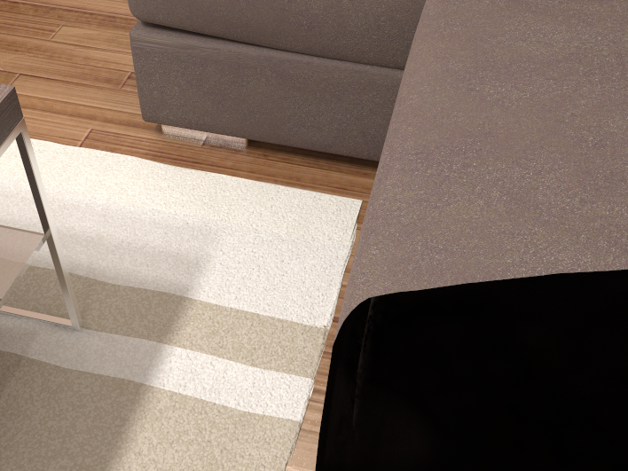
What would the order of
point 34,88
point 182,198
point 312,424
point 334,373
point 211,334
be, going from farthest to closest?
point 34,88, point 182,198, point 211,334, point 312,424, point 334,373

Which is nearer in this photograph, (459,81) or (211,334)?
(459,81)

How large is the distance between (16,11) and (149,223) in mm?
1034

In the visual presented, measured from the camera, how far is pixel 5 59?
2.14 meters

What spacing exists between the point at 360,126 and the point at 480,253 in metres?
0.88

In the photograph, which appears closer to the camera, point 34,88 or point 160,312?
point 160,312

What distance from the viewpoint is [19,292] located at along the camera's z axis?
61.3 inches

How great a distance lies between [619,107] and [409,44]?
0.57 meters

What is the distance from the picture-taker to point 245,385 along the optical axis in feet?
4.68

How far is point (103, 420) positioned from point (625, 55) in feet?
3.39

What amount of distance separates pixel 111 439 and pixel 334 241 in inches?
24.5

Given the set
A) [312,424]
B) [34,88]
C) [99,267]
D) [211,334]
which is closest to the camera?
[312,424]

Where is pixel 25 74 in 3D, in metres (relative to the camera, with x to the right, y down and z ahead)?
(-0.78, -0.43, 2.10)

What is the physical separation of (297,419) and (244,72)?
76 centimetres

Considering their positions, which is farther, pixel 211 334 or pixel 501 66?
pixel 211 334

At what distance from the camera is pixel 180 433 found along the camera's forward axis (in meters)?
1.35

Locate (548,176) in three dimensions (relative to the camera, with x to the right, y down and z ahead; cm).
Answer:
(29, -7, 98)

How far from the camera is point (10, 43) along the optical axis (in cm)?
220

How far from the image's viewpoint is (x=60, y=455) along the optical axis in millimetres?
1314

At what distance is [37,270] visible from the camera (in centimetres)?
160

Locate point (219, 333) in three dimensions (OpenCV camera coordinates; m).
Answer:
(-0.18, 0.19, 1.50)

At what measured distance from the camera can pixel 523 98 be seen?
3.60 ft

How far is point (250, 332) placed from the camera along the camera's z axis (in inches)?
59.4
